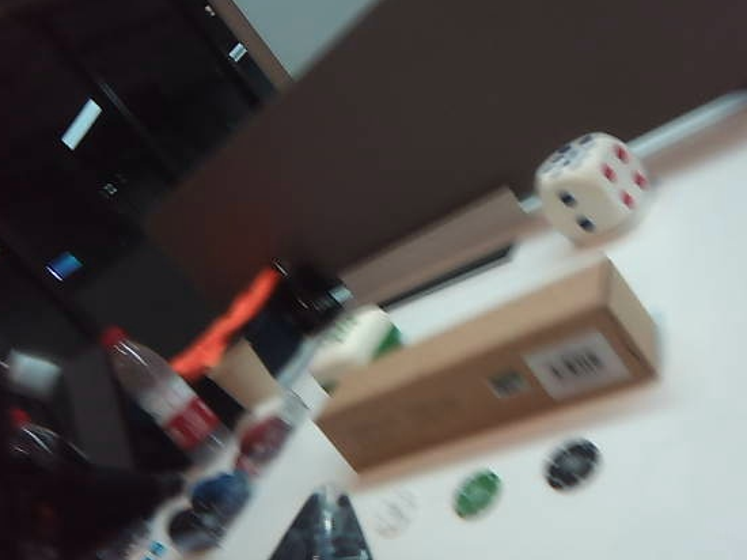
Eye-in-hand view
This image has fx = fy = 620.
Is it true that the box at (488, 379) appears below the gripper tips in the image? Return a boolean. False.
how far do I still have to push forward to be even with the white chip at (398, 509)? 249 millimetres.
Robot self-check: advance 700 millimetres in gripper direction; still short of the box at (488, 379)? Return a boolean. False
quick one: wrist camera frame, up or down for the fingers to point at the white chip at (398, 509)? Down.
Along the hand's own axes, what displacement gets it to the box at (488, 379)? Right 80 millimetres / down 242 millimetres / forward 288 millimetres.
